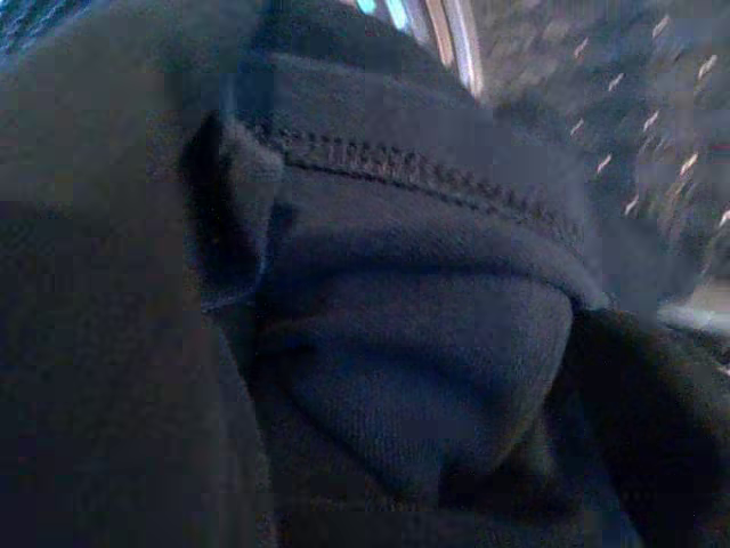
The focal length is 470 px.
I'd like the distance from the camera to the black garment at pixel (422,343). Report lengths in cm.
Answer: 7.1 cm
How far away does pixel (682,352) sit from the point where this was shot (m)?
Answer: 0.084 m
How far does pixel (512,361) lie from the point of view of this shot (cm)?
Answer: 7.5 cm
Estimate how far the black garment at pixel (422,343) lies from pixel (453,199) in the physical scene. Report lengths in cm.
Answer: 2.8 cm
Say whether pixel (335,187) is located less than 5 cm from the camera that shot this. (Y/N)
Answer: N
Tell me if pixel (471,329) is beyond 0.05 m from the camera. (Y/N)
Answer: Y
